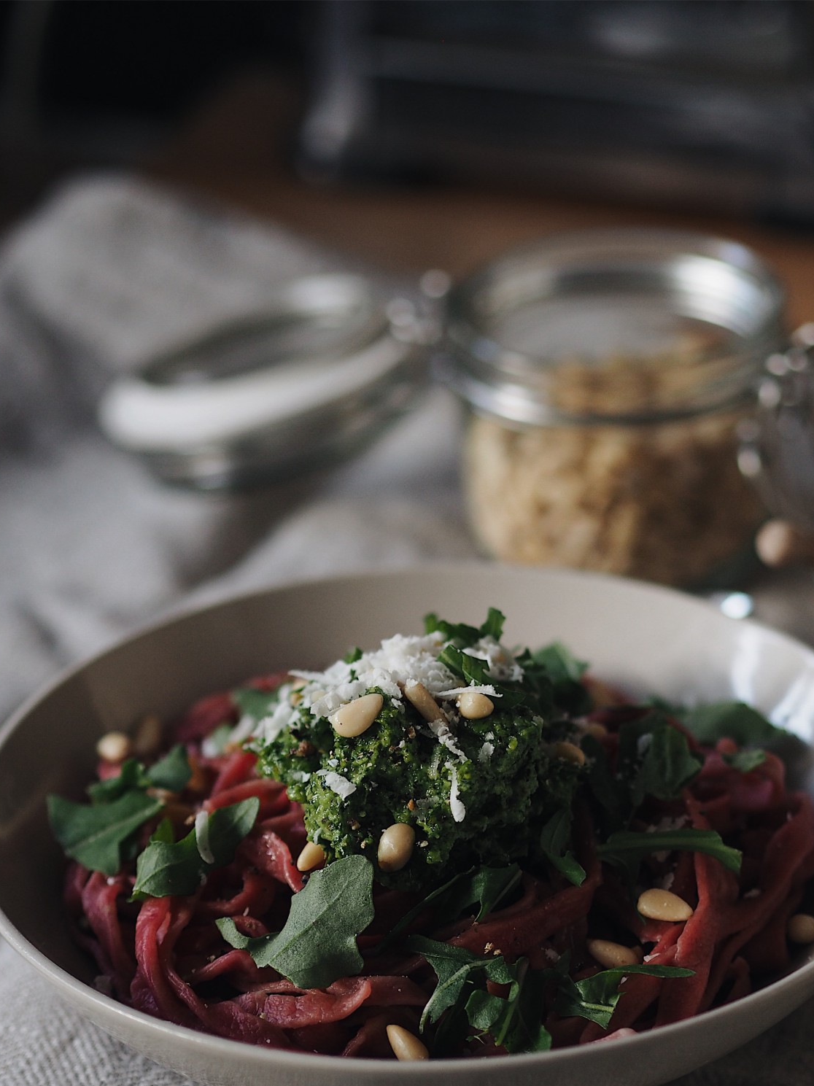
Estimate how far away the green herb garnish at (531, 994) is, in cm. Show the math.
Edge pixels: (407, 940), (691, 974)
Physical size: about 6.1 cm
Apparent size = sqrt((691 - 407)^2 + (974 - 940)^2) = 286 px
Focal length: about 1730 px
Depth = focal length * physical size / apparent size = 1730 * 6.1 / 286 = 36.9 cm
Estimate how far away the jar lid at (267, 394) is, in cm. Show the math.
Edge pixels: (146, 464), (432, 308)
Physical size: about 12.0 cm
Apparent size = sqrt((432 - 146)^2 + (464 - 308)^2) = 326 px
Depth = focal length * physical size / apparent size = 1730 * 12.0 / 326 = 63.7 cm
